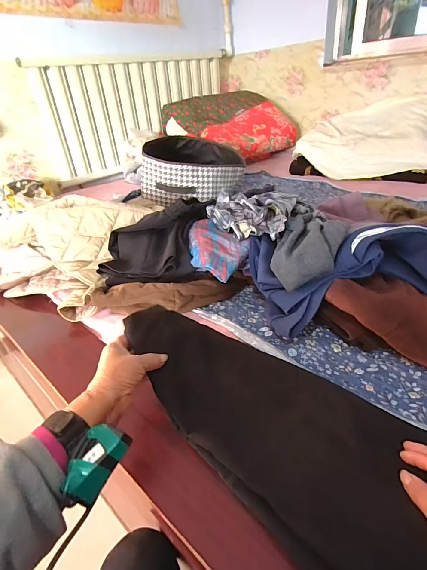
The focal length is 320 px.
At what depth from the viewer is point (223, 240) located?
2.285 feet

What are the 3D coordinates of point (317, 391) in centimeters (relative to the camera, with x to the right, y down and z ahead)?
(14.8, 15.2, 45.6)

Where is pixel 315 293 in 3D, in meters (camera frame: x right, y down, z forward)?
(0.180, 0.016, 0.565)

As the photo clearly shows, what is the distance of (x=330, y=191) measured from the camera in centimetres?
129.9

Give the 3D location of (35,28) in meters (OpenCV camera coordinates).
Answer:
(-0.701, -1.007, 1.260)

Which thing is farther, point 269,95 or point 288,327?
point 269,95

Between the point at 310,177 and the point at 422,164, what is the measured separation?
0.433 meters

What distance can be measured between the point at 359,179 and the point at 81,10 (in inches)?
55.80

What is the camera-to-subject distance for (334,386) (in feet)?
1.525

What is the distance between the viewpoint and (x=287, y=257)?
566 millimetres

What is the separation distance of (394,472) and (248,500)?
168 mm

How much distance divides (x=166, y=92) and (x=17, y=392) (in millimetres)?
1712

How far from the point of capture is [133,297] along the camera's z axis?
638 mm

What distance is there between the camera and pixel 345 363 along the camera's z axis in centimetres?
52.3

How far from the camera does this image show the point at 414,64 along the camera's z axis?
1448 mm

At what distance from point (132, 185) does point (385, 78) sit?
52.30 inches

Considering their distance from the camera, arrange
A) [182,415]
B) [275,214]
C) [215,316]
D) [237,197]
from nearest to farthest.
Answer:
1. [182,415]
2. [215,316]
3. [275,214]
4. [237,197]

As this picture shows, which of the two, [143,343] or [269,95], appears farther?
[269,95]

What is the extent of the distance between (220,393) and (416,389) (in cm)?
29.5

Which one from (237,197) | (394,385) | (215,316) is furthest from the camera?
(237,197)

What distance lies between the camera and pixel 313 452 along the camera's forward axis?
0.388 metres

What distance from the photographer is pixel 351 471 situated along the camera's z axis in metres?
0.365

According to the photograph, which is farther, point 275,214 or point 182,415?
point 275,214
